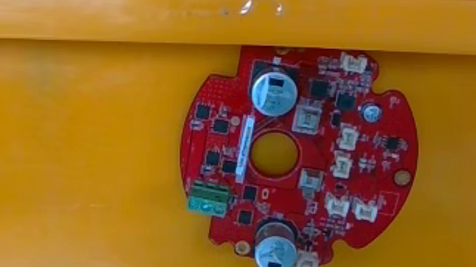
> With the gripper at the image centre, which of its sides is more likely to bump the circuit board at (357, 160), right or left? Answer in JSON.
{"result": "right"}
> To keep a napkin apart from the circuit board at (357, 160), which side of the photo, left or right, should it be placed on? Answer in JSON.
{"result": "left"}
